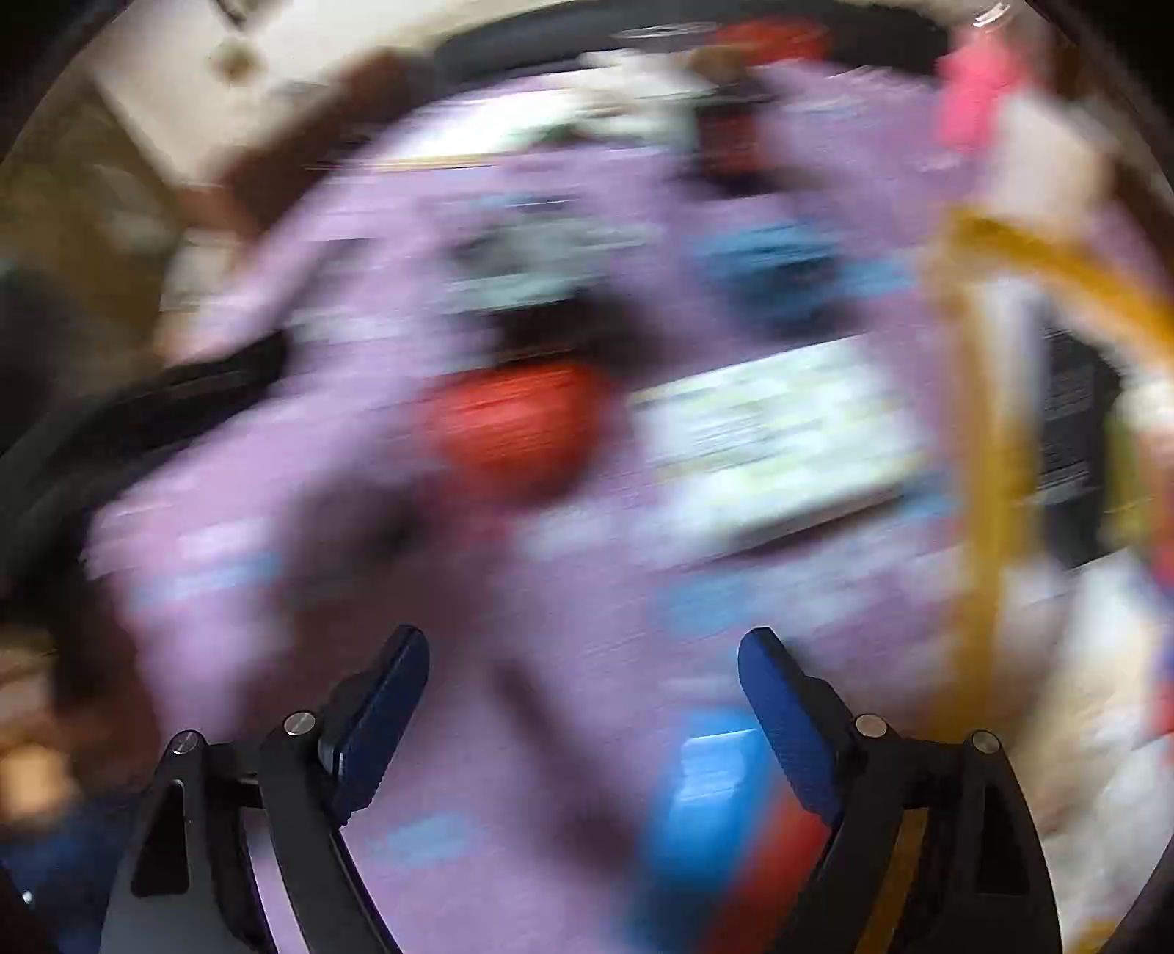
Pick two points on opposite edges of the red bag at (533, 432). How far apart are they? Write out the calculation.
Real size ≈ 5.7 cm
Endpoints: (434, 448), (605, 422)
Size in the image = √((605 - 434)² + (448 - 422)²) = 173 px
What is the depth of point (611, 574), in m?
0.14
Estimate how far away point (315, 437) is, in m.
0.20
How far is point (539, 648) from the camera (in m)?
0.13
